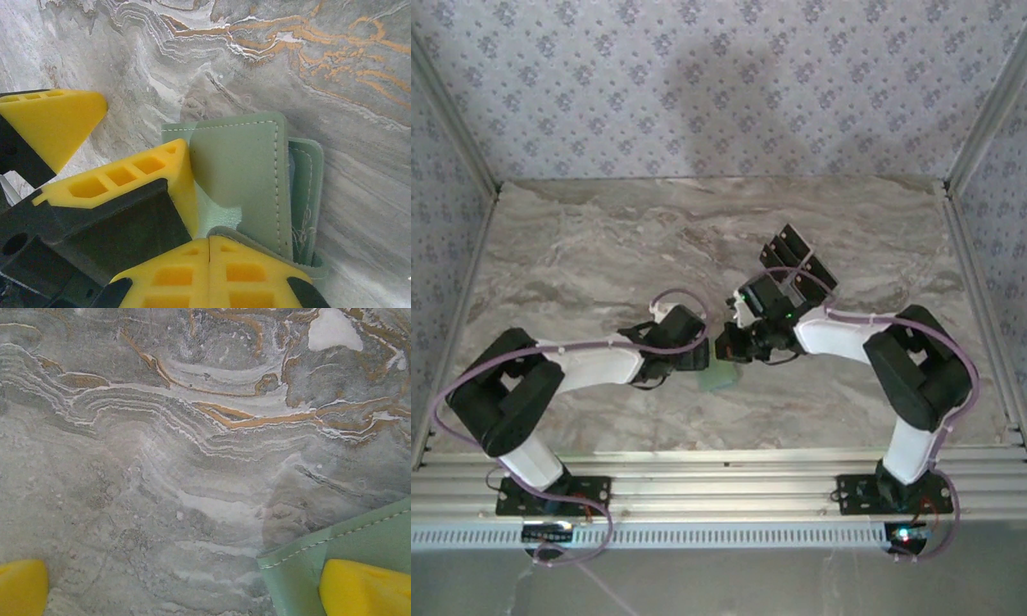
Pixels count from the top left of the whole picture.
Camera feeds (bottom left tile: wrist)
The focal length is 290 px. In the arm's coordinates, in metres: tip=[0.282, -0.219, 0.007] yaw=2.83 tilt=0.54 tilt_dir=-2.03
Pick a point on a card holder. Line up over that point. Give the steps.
Card holder: at (301, 573)
Where the gripper would land: (183, 572)
Offset right in the image ~ 0.038 m
Offset up in the image ~ 0.001 m
Image right, in the arm's axes = (cos(yaw), sin(yaw)) = (cos(2.83), sin(2.83)) = (-0.952, 0.307)
Image up, in the arm's axes = (-sin(yaw), cos(yaw)) = (-0.307, -0.952)
Move = offset right * image right + offset up * image up = 0.038 * (-0.952, 0.307) + 0.001 * (-0.307, -0.952) = (-0.036, 0.011) m
Target = tip + move = (0.282, -0.219) + (-0.036, 0.011) = (0.246, -0.208) m
Distance to move = sqrt((-0.036)**2 + 0.011**2) = 0.038 m
Lined up before moving (within 0.02 m)? 0.038 >= 0.02, so no
